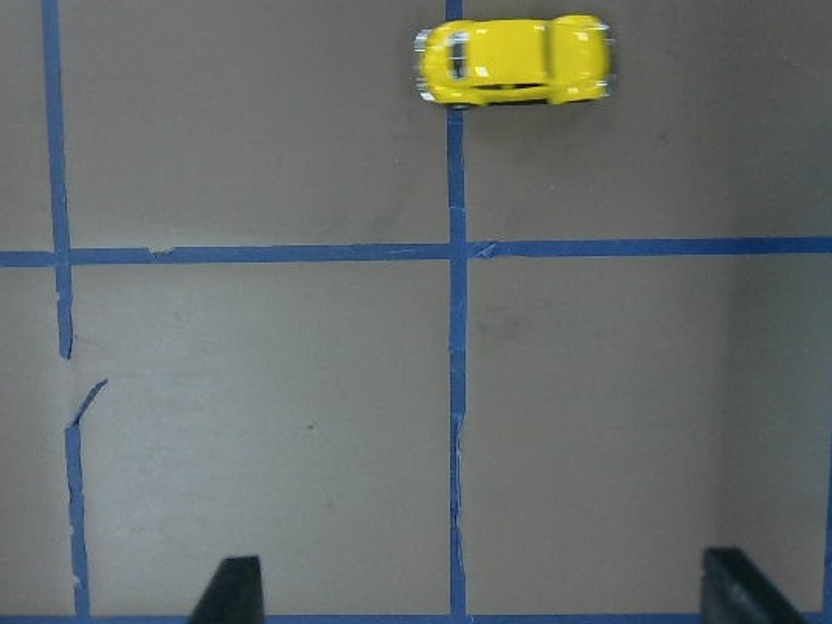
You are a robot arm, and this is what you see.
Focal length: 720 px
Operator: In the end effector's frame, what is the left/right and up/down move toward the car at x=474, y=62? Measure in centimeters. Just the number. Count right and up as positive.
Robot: [1.5, 17.2]
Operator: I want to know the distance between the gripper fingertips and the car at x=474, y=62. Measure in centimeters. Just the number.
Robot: 30.9
